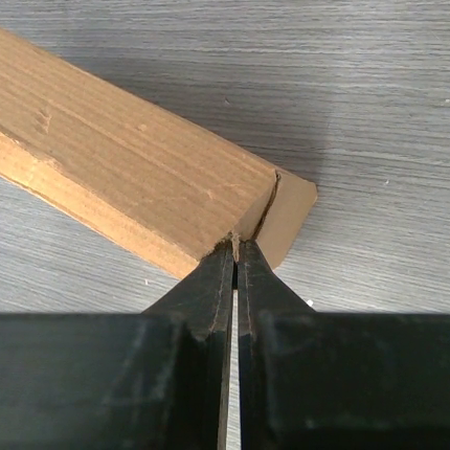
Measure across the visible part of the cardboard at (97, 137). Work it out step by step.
Actual span ≈ 5.7 cm
Edges: (61, 209), (121, 90)
Span in pixels = sqrt((121 - 61)^2 + (209 - 90)^2) = 133 px
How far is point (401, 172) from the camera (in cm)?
21.3
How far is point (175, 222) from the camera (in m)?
0.13
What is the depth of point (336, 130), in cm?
22.2
